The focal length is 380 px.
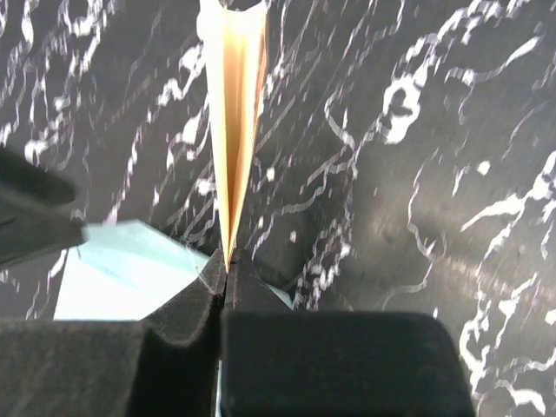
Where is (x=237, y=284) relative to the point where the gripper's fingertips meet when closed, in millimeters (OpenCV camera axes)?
(8, 1, -47)

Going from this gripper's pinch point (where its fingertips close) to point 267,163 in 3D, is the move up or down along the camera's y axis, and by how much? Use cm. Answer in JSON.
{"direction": "up", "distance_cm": 5.2}

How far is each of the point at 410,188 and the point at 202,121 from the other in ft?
0.543

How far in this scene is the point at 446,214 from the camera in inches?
9.44

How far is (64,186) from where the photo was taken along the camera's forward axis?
238 millimetres

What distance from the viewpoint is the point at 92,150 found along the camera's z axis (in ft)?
1.106

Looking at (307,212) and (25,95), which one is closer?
(307,212)

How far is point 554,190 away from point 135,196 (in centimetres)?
29.4

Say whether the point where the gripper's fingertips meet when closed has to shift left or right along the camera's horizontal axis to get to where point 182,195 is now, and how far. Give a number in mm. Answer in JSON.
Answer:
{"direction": "left", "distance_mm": 59}

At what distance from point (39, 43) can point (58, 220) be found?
0.296 metres

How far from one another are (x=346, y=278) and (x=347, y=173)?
0.071 meters

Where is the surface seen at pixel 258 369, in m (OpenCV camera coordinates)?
(-0.002, 0.013, 0.031)

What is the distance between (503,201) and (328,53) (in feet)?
0.490

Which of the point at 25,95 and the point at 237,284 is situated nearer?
the point at 237,284

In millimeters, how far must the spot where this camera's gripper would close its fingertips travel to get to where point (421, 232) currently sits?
145

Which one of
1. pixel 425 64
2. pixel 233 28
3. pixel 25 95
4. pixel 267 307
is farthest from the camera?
pixel 25 95

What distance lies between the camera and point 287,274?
269 millimetres

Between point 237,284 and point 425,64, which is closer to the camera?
point 237,284

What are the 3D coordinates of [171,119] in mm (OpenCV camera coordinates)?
(-90, -75, 311)

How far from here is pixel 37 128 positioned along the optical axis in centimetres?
36.4

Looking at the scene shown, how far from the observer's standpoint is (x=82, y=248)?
1.086 ft

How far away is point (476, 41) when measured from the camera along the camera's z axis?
0.243 meters

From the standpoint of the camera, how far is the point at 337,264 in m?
0.258

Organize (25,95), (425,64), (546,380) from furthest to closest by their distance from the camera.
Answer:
(25,95) → (425,64) → (546,380)

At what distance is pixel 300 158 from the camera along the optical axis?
27.3 cm

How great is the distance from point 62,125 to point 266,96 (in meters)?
0.213

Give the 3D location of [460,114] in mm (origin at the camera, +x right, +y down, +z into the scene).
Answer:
(112, -58, 242)
